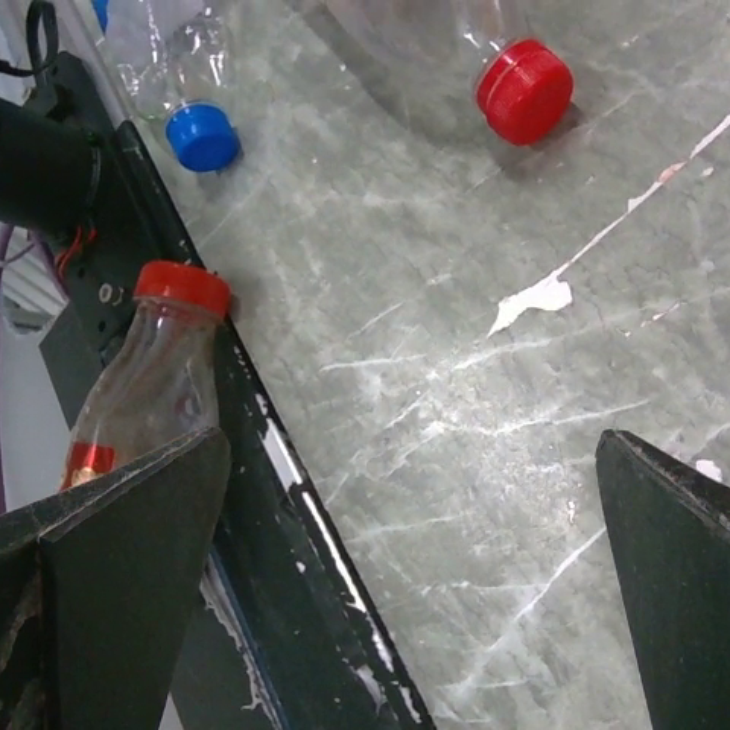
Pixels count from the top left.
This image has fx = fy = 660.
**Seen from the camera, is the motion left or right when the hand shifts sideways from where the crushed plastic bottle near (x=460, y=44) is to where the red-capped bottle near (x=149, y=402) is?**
Left.

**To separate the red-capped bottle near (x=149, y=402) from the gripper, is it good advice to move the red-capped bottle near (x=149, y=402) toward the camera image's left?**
Yes.

